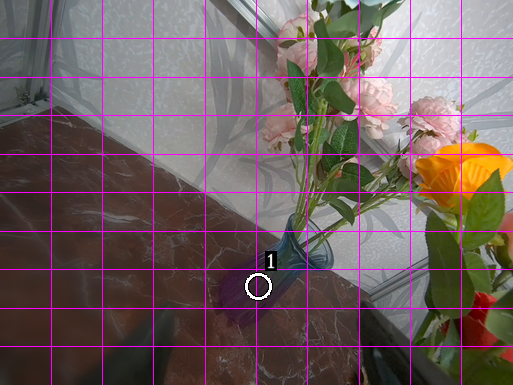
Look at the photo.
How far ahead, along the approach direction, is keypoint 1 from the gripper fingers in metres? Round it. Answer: 0.21 meters
